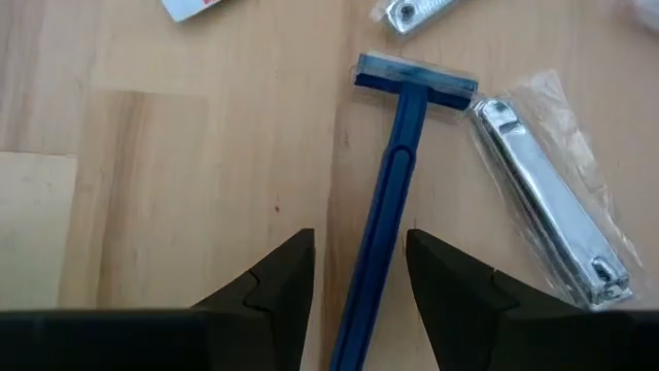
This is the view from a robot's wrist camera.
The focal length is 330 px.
[request] How much should the claw move across and up or down to aim at the blue razor, in cm?
[reply] 2.0cm right; 5.0cm up
[request] How far forward is the blue razor, measured from the fingertips along where the gripper points, in cm?
[reply] 1.8cm
